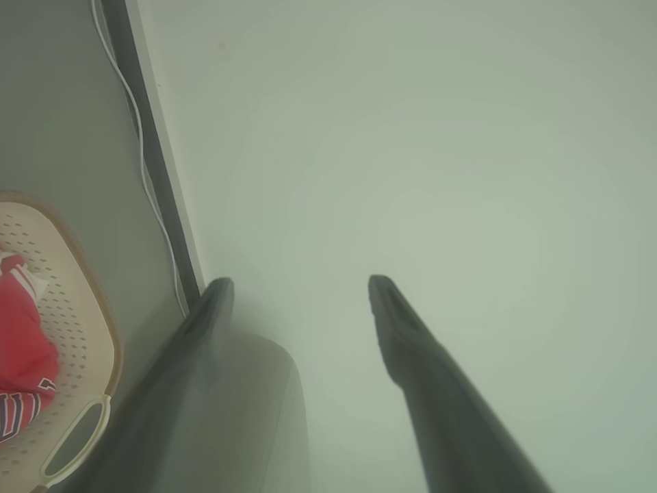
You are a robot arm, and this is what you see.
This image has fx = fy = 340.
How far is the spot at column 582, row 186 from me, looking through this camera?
about 60.0 centimetres
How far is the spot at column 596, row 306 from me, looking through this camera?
about 70.5 centimetres
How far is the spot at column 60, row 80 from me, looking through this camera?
about 48.7 centimetres
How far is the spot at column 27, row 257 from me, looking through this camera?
about 35.7 centimetres
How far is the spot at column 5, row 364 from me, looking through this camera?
about 33.7 centimetres
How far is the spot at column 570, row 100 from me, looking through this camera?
about 54.2 centimetres
